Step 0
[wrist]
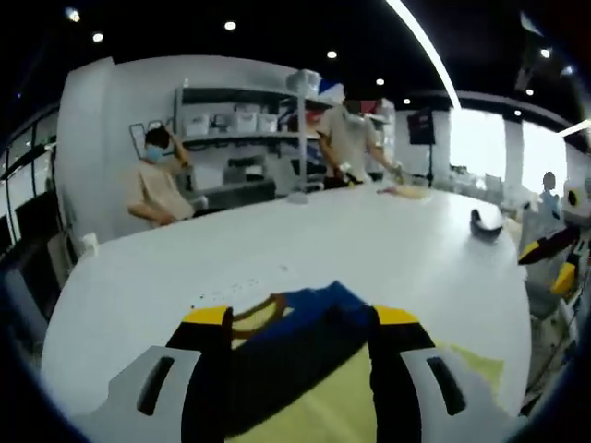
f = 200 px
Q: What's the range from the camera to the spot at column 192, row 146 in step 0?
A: 2.11 m
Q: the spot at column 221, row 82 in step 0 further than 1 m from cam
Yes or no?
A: yes
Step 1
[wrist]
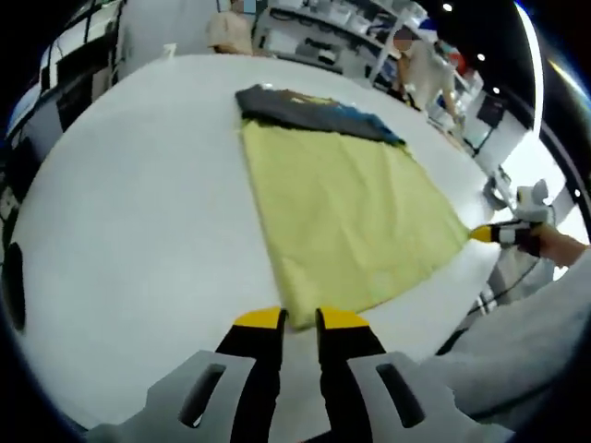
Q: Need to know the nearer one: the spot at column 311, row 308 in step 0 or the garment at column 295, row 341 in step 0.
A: the garment at column 295, row 341 in step 0
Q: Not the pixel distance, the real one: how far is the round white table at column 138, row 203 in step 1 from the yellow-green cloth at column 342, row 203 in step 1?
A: 0.21 m
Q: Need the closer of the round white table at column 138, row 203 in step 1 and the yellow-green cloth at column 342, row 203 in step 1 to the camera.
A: the round white table
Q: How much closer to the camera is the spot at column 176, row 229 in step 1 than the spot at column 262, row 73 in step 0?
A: 2.27 m
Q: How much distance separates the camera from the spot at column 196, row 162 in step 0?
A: 2.19 m
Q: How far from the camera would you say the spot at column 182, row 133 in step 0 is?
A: 1.57 m
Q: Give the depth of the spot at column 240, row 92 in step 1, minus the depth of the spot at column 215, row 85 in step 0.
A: -1.25 m
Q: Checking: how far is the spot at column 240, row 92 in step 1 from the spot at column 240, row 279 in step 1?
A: 0.35 m
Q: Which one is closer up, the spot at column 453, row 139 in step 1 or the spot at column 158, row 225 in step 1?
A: the spot at column 158, row 225 in step 1
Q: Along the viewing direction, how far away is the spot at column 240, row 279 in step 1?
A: 0.13 m
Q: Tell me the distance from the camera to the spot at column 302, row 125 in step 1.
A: 0.28 m
